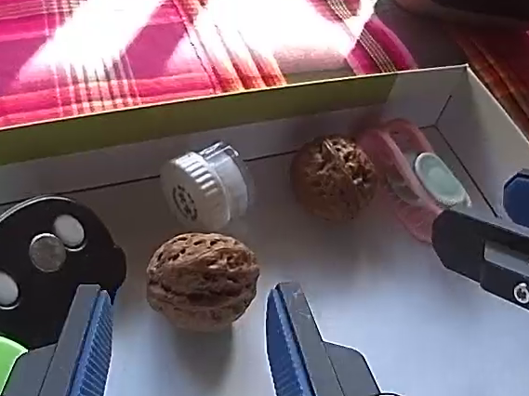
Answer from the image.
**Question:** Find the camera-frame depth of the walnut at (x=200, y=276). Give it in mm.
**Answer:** 150 mm

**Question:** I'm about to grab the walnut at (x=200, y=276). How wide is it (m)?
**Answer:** 0.031 m

